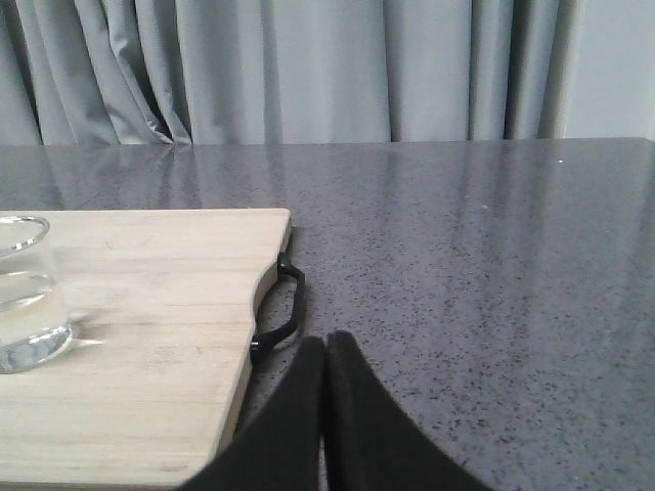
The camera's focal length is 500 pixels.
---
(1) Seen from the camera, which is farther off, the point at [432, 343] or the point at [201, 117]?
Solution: That's the point at [201, 117].
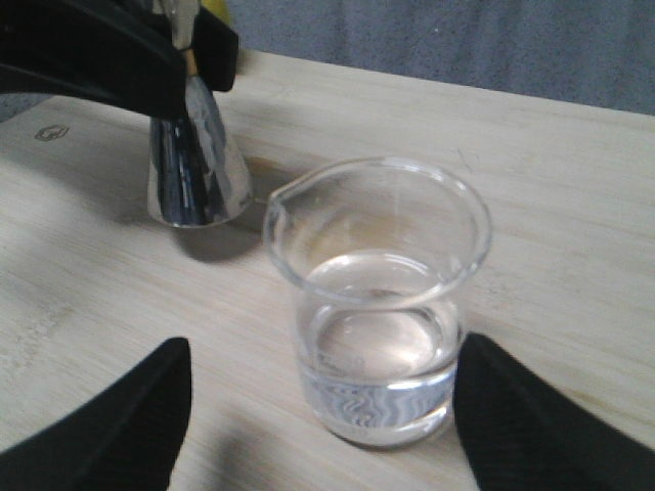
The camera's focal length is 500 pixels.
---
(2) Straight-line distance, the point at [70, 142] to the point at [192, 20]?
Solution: Approximately 149 millimeters.
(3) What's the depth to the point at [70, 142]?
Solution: Around 266 millimeters.
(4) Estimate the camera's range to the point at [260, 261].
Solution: Maybe 189 millimeters.
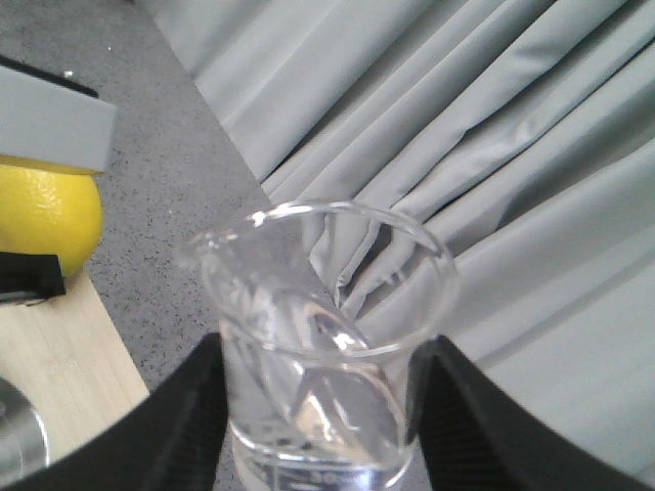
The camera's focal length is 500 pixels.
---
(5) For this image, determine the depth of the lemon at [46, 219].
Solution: 282 millimeters or so.
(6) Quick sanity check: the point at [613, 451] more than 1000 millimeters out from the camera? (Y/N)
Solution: N.
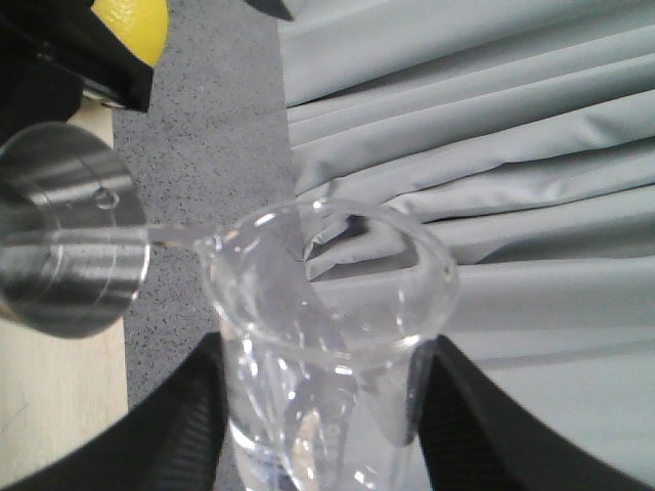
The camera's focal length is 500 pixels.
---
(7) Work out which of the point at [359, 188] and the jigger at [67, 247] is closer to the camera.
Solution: It looks like the jigger at [67, 247] is nearer.
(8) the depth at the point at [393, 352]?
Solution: Depth: 79 millimeters.
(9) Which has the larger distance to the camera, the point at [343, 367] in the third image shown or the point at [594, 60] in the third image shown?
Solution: Looks like the point at [594, 60] in the third image shown.
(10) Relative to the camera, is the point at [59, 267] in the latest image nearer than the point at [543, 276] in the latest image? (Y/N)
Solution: Y.
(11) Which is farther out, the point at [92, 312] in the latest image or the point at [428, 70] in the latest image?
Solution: It's the point at [428, 70] in the latest image.
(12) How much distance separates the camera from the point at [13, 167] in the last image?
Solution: It's roughly 98 millimeters from the lens.
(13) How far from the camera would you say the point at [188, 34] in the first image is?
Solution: Approximately 675 millimeters.
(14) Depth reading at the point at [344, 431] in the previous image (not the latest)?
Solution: It's roughly 94 millimeters from the lens.
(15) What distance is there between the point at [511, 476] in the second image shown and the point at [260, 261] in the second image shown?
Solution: 120 millimeters
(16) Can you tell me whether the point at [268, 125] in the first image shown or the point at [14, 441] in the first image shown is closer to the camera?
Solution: The point at [14, 441] in the first image shown, by the look of it.
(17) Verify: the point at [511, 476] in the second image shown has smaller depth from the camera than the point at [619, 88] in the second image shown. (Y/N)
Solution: Y.
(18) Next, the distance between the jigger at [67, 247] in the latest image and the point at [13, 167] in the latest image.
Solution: roughly 20 millimeters
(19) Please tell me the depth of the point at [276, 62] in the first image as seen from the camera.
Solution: Around 727 millimeters.
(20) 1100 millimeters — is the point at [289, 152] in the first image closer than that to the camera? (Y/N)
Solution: Y.
